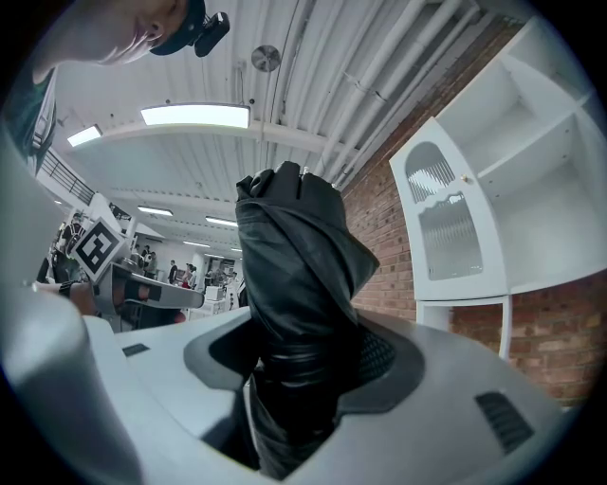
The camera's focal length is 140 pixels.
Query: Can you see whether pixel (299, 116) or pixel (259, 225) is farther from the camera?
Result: Pixel (299, 116)
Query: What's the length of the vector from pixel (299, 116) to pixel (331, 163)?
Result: 0.612 metres
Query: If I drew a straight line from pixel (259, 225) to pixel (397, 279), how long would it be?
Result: 0.993 metres
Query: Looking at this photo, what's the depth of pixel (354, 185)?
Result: 1.508 metres
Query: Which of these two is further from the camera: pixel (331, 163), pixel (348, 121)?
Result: Pixel (331, 163)
